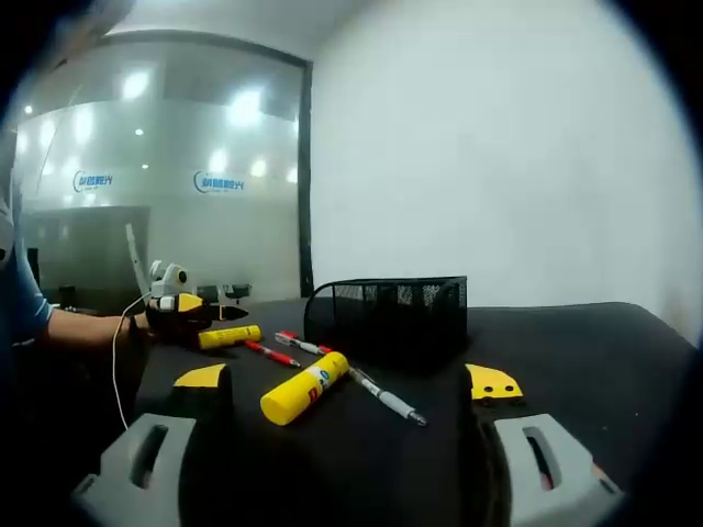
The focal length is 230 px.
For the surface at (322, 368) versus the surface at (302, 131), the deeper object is the surface at (302, 131).
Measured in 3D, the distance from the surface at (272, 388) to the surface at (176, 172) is 1003 mm.
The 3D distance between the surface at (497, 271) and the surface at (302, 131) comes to 1188 mm.
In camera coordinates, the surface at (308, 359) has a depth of 295 mm.
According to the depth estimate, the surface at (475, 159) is 527 mm from the camera.
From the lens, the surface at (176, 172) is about 745 mm away.
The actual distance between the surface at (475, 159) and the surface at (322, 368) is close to 625 mm.
